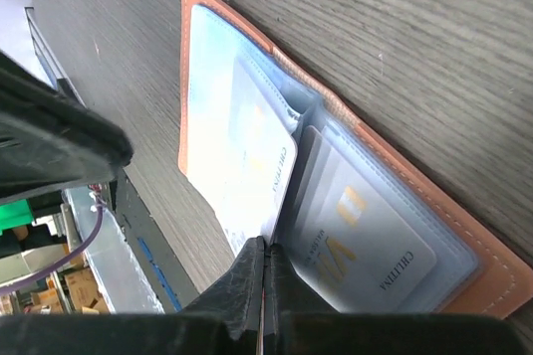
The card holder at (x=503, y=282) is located 83 millimetres from the end effector's fingertips.
